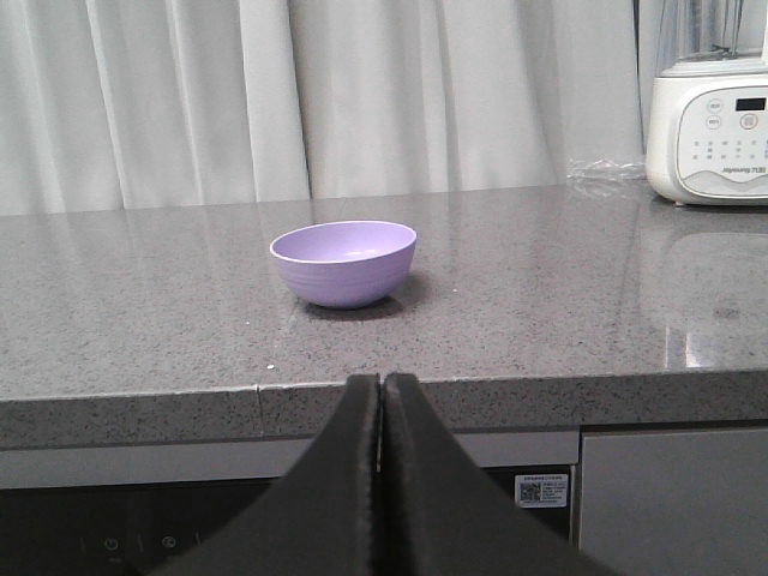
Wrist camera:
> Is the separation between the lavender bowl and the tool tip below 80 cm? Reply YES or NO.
YES.
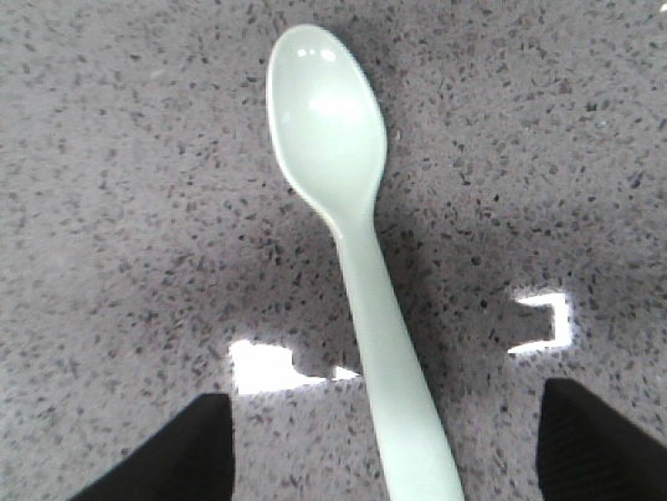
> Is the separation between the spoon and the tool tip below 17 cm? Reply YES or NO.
YES.
